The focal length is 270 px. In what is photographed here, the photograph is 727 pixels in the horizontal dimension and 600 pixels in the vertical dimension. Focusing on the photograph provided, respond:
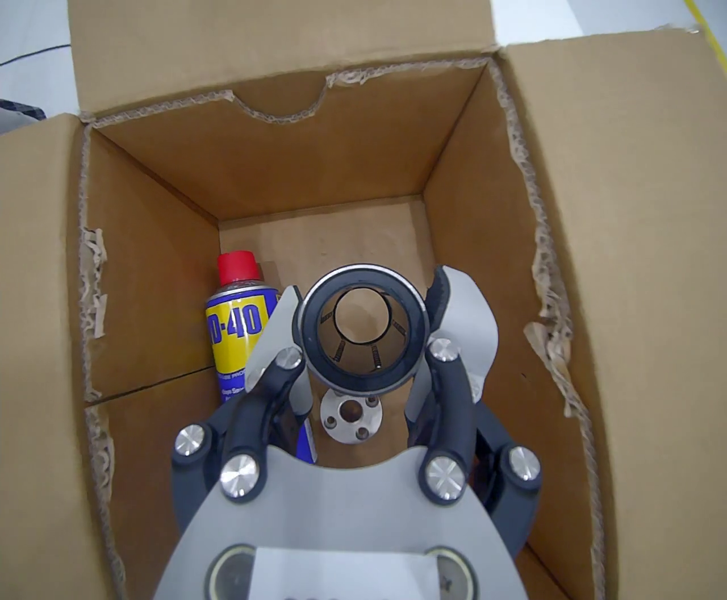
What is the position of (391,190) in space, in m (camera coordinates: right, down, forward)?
(0.036, -0.097, 0.261)

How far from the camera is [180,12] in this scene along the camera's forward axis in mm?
125

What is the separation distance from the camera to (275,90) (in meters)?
0.140

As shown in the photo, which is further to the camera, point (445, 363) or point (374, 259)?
point (374, 259)

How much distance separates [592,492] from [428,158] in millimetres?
232

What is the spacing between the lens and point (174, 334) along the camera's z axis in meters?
0.181

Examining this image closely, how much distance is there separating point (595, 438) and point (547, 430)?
0.095ft

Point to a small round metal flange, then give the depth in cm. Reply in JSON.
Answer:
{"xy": [350, 418], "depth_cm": 24.1}

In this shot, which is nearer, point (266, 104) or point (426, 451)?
point (426, 451)

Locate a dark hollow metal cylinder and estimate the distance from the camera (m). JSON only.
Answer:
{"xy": [364, 331], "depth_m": 0.266}

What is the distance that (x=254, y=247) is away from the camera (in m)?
0.276

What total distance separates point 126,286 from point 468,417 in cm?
17.8

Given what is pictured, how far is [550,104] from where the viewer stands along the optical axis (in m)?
0.124

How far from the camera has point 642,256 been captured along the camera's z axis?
11.2cm

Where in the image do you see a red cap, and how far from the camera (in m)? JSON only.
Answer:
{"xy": [238, 267], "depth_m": 0.228}

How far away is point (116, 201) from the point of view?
14.8 centimetres

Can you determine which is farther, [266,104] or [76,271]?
[266,104]

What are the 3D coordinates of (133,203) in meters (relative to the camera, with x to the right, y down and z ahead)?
(-0.135, -0.053, 0.161)

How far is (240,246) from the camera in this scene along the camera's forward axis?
0.276 m

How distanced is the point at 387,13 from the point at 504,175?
10.4cm
